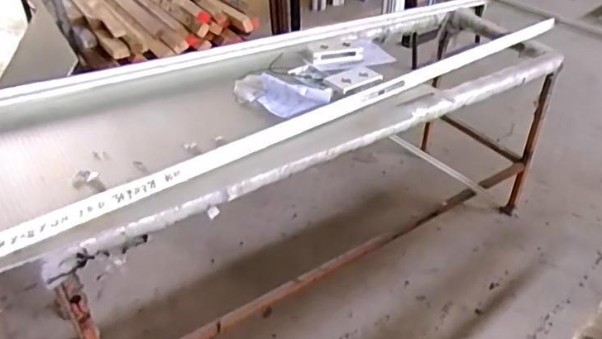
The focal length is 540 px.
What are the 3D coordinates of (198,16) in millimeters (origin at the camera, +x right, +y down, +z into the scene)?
(-430, -658, 2387)

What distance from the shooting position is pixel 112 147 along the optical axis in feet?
4.607

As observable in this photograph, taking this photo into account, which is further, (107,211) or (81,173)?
(81,173)

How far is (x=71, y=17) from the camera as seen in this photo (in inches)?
97.73

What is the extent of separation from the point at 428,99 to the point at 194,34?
1.175 m

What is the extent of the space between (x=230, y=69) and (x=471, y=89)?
2.736ft

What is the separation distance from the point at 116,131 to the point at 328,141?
551 millimetres

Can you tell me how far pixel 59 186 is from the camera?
1333mm

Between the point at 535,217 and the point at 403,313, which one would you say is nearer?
the point at 403,313

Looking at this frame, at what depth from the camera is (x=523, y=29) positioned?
2118 millimetres

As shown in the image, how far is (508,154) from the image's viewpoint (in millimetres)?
2351

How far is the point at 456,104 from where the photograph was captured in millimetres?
1694

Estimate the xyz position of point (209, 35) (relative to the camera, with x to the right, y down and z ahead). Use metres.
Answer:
(-0.395, -0.593, 2.451)

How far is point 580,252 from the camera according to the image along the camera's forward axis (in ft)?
7.611

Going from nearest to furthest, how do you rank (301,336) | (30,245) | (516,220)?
(30,245)
(301,336)
(516,220)

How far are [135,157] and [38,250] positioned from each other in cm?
34.1

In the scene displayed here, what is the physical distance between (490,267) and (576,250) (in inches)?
17.50

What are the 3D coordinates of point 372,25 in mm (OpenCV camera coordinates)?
(306, -607, 2247)

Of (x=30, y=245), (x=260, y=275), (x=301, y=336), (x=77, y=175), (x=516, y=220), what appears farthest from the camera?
(x=516, y=220)

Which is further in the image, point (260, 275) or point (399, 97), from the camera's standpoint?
point (260, 275)

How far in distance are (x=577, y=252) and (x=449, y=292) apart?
2.250 feet

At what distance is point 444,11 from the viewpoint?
7.978 feet

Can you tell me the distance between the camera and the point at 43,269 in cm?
116.7
